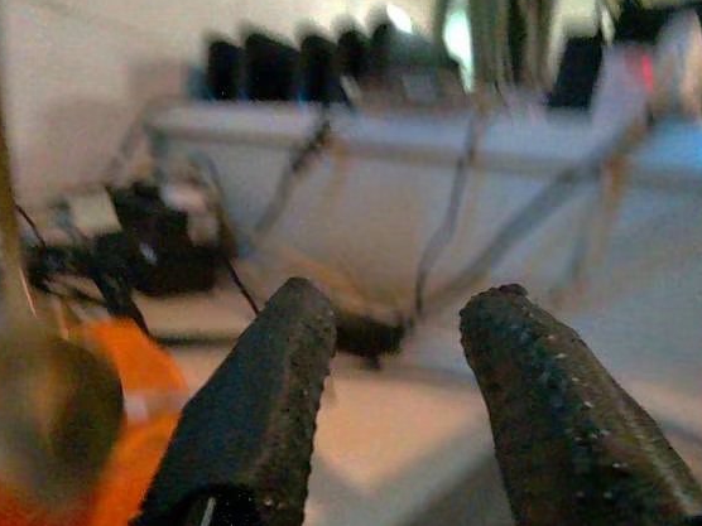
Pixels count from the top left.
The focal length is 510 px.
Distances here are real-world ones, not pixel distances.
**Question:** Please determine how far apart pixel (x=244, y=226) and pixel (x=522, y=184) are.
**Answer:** Approximately 37.0 centimeters.

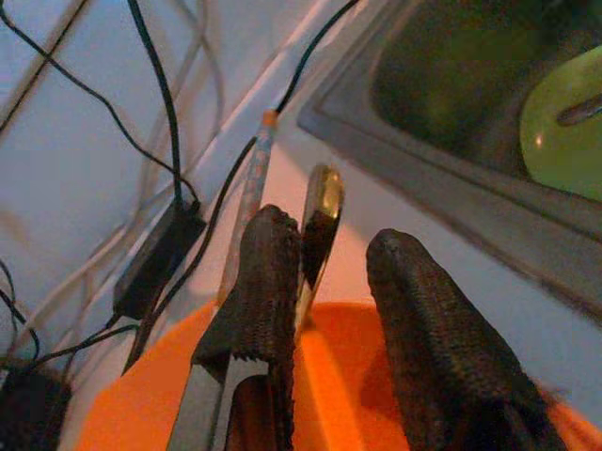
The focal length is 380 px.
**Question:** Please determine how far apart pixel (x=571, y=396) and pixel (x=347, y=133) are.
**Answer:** Approximately 22.1 centimeters.

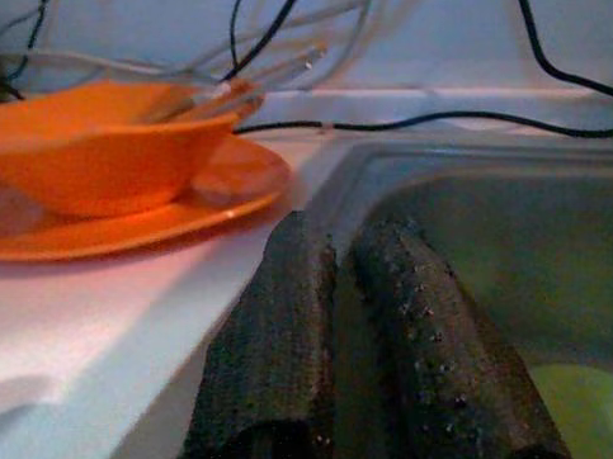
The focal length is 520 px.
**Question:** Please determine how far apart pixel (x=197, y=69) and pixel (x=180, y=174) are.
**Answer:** Approximately 24.2 centimeters.

